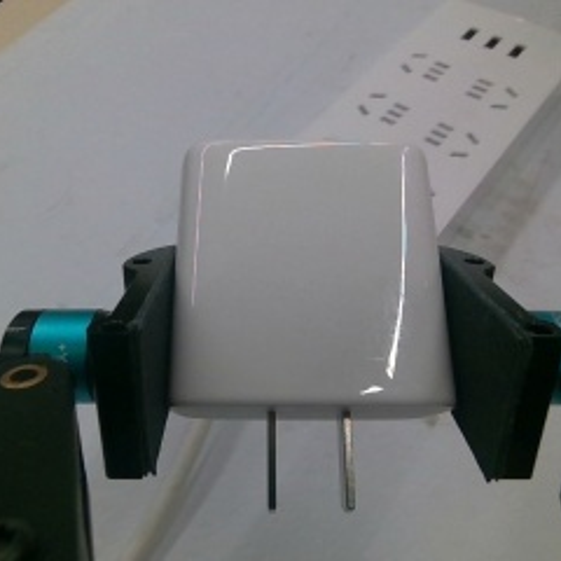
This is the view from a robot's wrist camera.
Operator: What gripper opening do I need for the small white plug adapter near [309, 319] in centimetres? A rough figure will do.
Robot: 5 cm
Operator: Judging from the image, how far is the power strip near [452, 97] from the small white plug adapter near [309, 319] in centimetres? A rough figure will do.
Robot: 22 cm
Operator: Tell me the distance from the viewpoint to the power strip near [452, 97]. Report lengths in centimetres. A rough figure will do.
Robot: 26 cm
